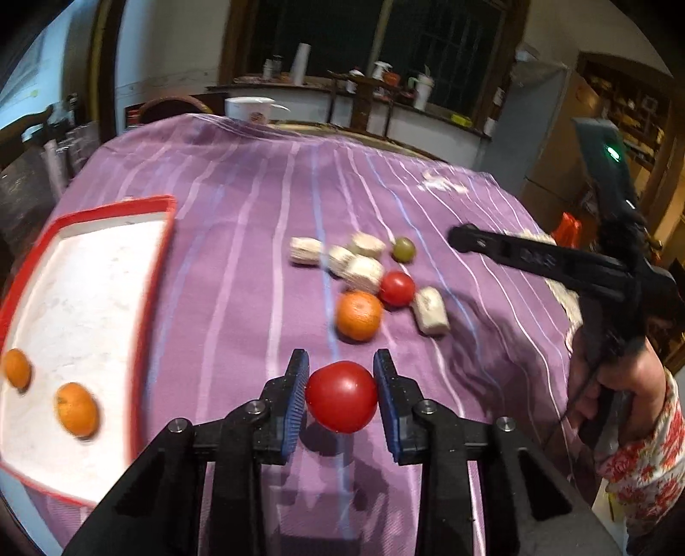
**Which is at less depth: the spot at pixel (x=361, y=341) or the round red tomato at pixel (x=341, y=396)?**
the round red tomato at pixel (x=341, y=396)

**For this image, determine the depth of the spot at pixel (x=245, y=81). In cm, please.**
113.3 cm

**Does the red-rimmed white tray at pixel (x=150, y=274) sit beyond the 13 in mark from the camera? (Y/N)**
N

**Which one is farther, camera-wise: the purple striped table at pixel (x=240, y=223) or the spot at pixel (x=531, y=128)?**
the spot at pixel (x=531, y=128)

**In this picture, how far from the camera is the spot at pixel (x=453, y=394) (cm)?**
17.0 cm

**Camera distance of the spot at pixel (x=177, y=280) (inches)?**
7.6 in

